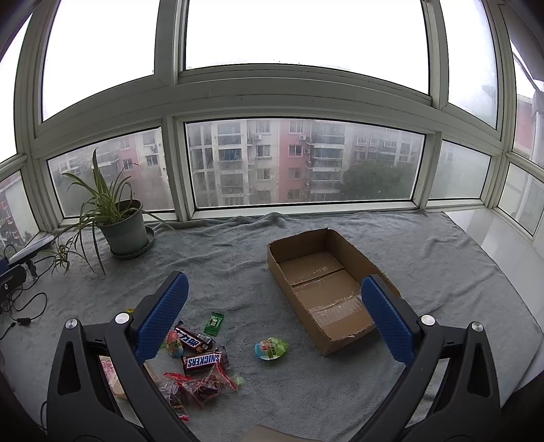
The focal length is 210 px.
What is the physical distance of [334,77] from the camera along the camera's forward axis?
19.15 inches

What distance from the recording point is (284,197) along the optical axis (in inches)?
26.61

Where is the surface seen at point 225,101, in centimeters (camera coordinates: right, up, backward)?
(-11.7, 27.9, -45.1)

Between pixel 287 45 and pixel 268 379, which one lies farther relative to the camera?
pixel 287 45

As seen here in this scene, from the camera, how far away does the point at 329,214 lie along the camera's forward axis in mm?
668

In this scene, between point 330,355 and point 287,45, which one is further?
point 287,45

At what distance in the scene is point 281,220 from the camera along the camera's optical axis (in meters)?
0.62

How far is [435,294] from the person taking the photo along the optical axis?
1.149 ft

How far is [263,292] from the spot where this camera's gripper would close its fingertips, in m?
0.30

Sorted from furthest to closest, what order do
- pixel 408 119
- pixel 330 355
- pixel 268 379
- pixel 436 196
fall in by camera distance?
1. pixel 436 196
2. pixel 408 119
3. pixel 330 355
4. pixel 268 379

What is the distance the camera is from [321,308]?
1.189 feet

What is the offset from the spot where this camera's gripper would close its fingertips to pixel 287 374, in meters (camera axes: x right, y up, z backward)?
(0.021, -0.206, -0.121)

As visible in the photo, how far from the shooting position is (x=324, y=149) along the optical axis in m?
0.61

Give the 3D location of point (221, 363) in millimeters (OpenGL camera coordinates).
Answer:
(-77, -225, -253)

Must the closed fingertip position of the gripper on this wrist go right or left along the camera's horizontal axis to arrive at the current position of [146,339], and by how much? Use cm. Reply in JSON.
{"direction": "left", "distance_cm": 5.3}

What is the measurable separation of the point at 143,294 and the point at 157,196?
35.7 cm

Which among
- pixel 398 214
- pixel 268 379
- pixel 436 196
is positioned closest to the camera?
pixel 268 379

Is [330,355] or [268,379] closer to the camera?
[268,379]

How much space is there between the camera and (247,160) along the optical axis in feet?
1.99

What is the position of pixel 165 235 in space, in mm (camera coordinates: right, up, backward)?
(-321, -60, -568)

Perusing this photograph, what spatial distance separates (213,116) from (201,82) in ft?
0.34

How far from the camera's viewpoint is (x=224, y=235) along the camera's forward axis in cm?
57.7

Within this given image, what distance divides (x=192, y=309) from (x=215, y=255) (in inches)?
6.53

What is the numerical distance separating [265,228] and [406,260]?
40.8 cm

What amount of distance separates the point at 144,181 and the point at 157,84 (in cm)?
31.6

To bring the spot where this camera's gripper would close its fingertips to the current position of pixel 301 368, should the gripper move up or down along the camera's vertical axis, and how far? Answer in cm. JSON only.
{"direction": "down", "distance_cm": 20.1}

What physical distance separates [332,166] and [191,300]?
21.69 inches
